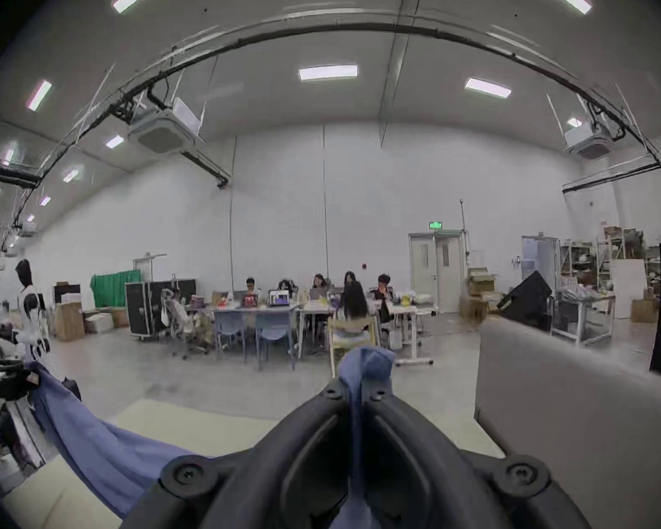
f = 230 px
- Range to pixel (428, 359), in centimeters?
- approx. 265.8 cm
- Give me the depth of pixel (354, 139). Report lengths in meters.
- approx. 5.925 m
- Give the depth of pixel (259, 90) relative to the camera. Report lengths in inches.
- approx. 174.3 in
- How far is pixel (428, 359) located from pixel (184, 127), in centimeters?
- approx. 456.3 cm
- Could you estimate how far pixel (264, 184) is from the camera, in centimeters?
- approx. 605.1 cm
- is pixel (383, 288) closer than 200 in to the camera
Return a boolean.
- true
